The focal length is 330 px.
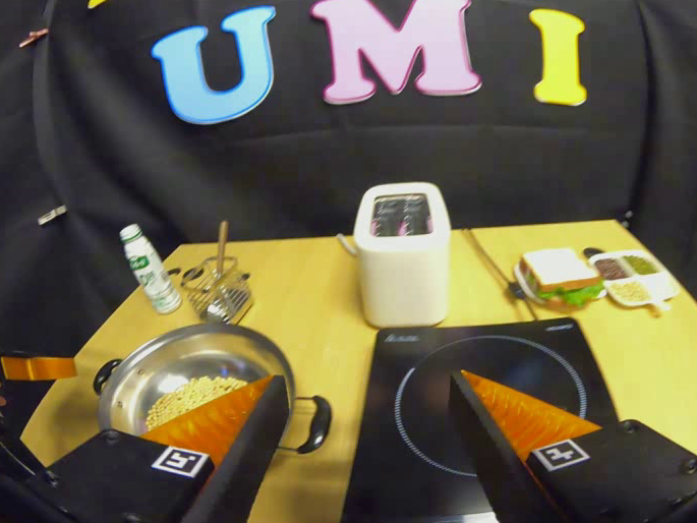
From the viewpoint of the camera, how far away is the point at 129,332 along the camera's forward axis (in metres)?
0.529

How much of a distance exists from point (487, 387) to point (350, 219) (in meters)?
0.720

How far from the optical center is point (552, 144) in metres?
0.663

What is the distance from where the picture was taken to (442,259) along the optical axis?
1.326ft

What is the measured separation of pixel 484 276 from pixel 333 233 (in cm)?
42.5

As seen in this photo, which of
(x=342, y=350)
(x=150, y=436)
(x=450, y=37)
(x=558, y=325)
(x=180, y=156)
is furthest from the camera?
(x=180, y=156)

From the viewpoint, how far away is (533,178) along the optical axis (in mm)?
721

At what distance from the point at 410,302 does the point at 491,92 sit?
0.578m

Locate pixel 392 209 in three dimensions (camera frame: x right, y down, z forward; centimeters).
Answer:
(6.7, -9.1, 49.4)

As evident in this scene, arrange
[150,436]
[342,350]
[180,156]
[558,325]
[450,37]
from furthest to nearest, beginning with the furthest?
[180,156], [450,37], [342,350], [558,325], [150,436]

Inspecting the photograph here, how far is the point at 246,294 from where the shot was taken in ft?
1.868

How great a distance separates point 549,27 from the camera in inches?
18.72

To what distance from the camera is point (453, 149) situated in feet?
2.283

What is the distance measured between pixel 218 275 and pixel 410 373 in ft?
1.185

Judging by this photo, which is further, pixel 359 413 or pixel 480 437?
pixel 359 413

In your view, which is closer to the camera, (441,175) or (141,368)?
(141,368)

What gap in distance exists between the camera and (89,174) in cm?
69.4

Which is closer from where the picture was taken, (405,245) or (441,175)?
(405,245)

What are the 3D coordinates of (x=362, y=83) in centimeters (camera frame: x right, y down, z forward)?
(2.7, -43.8, 61.8)

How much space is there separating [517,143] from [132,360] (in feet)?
2.991

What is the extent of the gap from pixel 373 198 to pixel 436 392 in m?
0.359

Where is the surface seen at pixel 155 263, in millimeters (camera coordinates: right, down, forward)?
(-359, 10, 534)

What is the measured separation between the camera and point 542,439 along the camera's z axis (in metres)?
0.077
